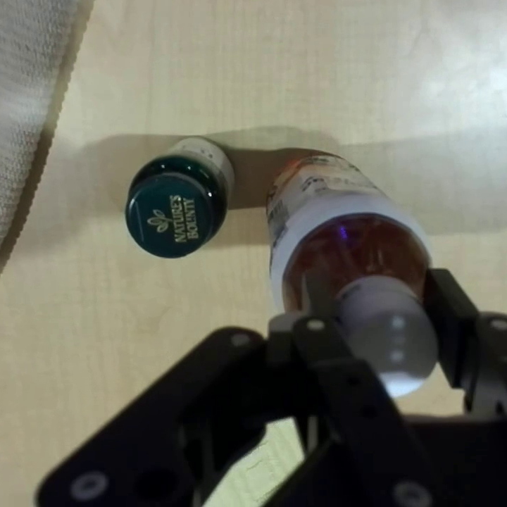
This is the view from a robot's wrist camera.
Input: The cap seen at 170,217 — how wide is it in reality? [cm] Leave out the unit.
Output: 4.0
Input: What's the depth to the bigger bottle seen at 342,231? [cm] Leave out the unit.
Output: 19.2
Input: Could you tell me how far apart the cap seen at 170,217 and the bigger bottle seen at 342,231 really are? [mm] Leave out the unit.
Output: 87
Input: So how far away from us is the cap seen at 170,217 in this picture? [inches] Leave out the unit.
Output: 9.3
